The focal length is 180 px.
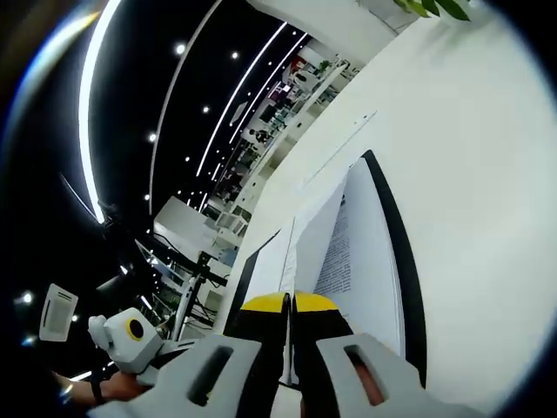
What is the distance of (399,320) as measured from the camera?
3.73 inches

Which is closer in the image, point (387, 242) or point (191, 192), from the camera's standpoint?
point (387, 242)

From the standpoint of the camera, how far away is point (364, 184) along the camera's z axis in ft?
0.747

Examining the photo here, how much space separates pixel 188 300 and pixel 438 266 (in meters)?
0.639

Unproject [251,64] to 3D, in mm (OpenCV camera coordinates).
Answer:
(-889, -3946, 3629)

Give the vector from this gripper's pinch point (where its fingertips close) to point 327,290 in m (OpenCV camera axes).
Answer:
(0.041, 0.021, 0.056)

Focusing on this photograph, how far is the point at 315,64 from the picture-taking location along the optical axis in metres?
5.107

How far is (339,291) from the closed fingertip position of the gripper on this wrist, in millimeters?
66

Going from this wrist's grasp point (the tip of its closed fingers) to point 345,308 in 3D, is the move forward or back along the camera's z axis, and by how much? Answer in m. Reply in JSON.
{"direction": "forward", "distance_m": 0.020}

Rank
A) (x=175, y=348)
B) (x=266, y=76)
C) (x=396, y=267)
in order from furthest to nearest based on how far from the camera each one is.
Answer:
1. (x=266, y=76)
2. (x=175, y=348)
3. (x=396, y=267)

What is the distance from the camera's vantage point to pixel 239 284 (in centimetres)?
51.3

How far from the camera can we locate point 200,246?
4.026 metres

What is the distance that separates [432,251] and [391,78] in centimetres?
46.0

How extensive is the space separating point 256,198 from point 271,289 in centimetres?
260.9

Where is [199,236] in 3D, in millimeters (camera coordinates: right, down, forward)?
(-2100, 568, 4142)

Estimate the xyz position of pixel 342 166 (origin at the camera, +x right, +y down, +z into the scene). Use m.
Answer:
(0.109, -0.089, 0.333)

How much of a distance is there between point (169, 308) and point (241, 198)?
7.139 feet

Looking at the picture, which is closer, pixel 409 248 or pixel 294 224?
pixel 409 248

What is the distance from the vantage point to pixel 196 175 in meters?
5.101

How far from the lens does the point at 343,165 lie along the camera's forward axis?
0.333 meters

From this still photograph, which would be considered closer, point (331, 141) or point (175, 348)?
point (175, 348)

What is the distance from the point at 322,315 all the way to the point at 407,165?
19.1cm

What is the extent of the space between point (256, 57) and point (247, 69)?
1.343ft

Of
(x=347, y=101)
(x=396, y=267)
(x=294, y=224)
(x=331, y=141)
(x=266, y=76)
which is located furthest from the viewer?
(x=266, y=76)

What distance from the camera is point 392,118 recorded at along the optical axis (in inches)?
9.78

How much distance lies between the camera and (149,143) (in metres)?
2.558

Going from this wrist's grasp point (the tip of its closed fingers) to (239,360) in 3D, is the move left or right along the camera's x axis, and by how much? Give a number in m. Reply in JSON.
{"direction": "left", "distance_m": 0.019}
